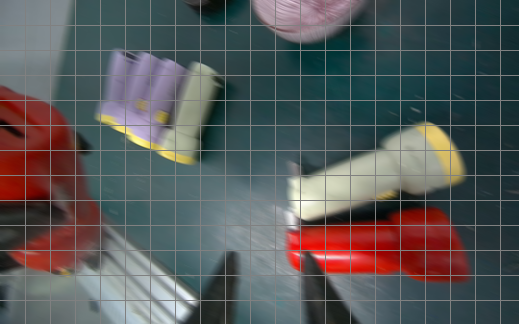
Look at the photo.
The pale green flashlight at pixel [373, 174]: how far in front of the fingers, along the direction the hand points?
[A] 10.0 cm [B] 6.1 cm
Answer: B
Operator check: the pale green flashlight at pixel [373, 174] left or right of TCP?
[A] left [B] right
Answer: B
